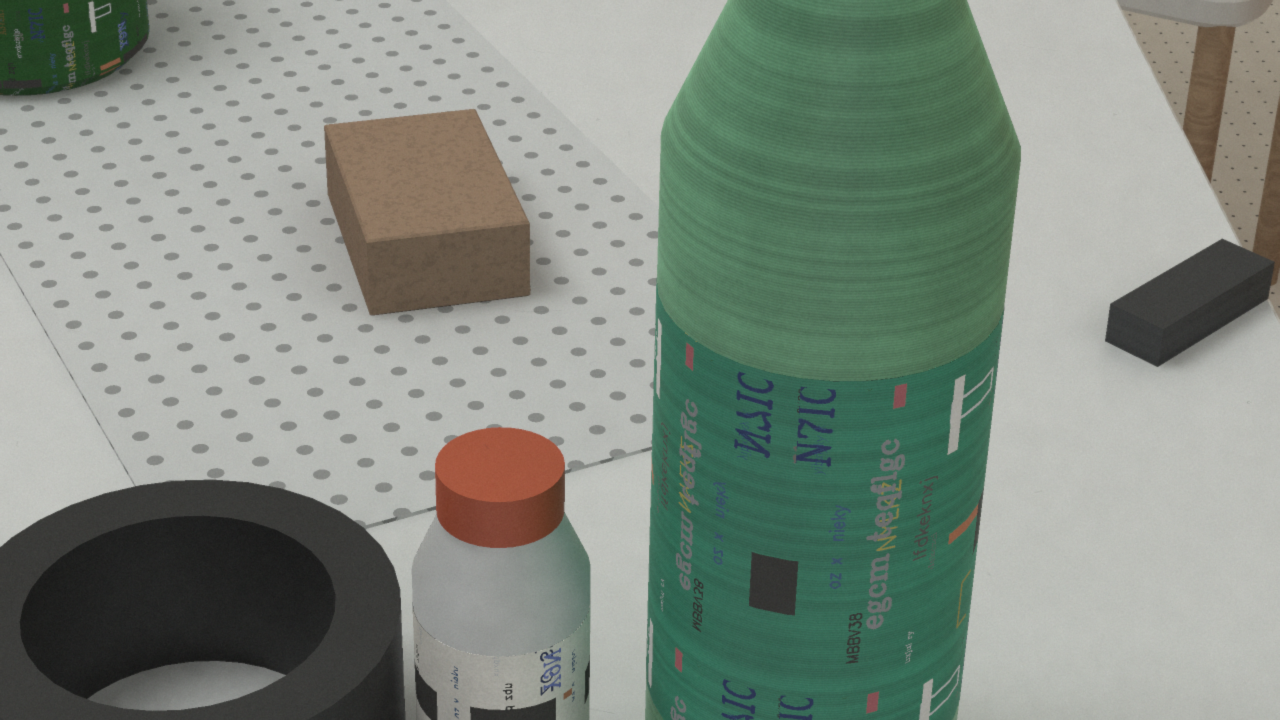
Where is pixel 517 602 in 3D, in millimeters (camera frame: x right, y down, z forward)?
(-28, 56, 588)

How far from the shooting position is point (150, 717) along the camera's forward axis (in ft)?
1.930

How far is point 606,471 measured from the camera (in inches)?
29.80

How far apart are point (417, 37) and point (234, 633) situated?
0.380 metres

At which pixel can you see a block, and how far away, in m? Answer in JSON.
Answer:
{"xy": [1189, 302], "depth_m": 0.817}

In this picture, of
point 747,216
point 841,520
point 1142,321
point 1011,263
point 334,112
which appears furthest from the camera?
point 334,112

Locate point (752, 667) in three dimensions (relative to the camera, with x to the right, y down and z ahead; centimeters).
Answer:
(2.5, 6.9, 57.2)

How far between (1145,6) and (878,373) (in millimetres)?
1486

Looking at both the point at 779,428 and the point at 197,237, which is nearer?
the point at 779,428

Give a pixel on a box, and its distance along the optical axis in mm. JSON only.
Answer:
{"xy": [426, 212], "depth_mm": 825}

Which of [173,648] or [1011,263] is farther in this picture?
[1011,263]

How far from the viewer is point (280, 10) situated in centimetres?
101.6

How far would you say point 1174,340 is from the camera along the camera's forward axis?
2.662ft

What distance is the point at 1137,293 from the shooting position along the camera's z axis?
82.1cm

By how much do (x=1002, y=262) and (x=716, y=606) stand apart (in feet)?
0.332

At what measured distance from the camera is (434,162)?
853 mm

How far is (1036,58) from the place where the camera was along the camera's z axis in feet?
3.268

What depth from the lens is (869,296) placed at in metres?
0.516

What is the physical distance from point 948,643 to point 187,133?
441 mm
